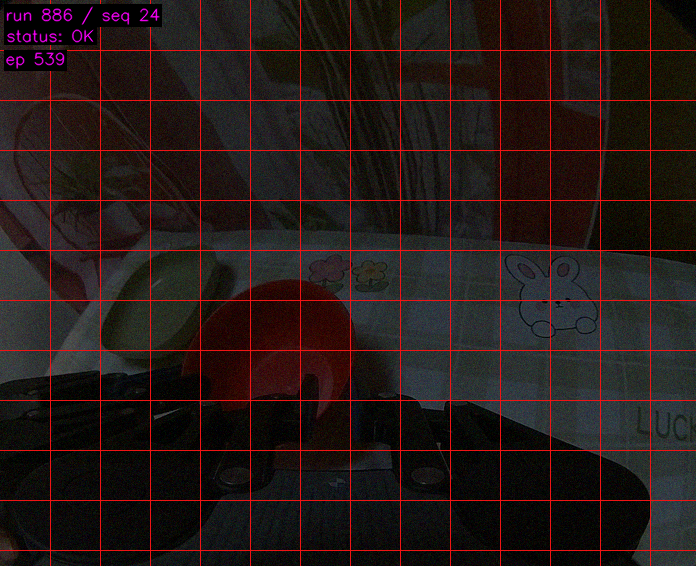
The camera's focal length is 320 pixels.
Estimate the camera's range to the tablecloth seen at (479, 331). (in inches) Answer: 8.8 in.
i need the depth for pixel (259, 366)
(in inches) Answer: 8.3 in.
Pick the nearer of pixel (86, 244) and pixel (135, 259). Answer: Pixel (135, 259).
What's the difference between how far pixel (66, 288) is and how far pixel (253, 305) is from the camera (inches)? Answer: 21.3 in.
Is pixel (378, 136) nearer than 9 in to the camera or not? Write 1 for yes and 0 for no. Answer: 0
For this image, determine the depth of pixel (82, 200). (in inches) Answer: 18.1 in.
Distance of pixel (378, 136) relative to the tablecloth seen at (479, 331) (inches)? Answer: 7.8 in.
